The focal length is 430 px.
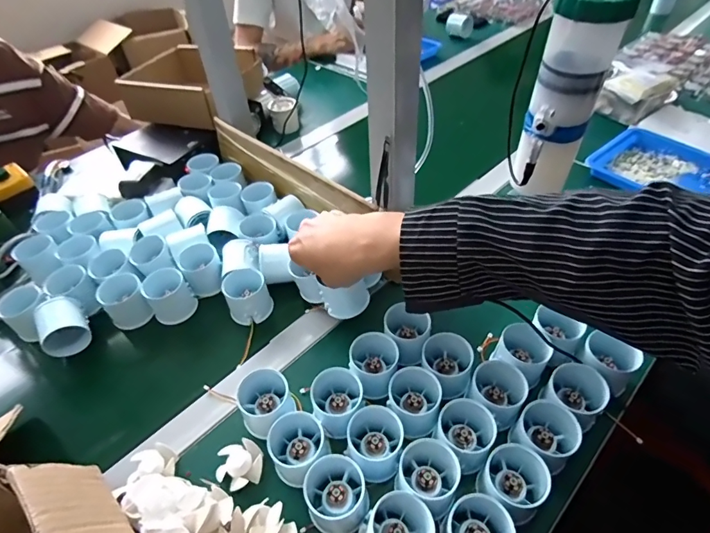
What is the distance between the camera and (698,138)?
759 mm

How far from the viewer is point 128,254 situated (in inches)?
23.44

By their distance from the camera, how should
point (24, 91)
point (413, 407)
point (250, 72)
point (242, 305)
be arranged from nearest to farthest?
point (413, 407) → point (242, 305) → point (250, 72) → point (24, 91)

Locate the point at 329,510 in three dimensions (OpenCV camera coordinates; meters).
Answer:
(-0.023, 0.214, 0.376)

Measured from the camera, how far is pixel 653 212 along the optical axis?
294 mm

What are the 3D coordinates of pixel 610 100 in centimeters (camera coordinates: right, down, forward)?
(50.1, -32.5, 83.8)

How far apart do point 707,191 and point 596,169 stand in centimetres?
18.0

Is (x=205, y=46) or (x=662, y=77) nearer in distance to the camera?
(x=205, y=46)

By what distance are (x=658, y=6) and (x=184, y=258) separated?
153.1 cm

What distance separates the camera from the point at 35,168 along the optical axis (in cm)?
108.9

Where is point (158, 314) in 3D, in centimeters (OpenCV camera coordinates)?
(-25.5, 6.2, 55.7)

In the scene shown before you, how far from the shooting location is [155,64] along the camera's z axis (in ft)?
2.918

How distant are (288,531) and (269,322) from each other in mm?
261

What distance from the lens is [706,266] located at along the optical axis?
0.877 ft

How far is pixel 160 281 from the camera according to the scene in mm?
550

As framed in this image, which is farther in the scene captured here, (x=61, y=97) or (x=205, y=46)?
(x=61, y=97)

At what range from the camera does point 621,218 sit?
30.3cm

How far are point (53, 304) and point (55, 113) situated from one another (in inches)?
29.22

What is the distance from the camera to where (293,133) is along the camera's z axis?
2.980 feet

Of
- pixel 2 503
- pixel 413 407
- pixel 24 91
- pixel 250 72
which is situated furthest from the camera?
pixel 24 91

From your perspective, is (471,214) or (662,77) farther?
(662,77)

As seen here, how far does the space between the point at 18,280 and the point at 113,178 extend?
0.222m

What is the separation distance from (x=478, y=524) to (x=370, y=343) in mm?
197
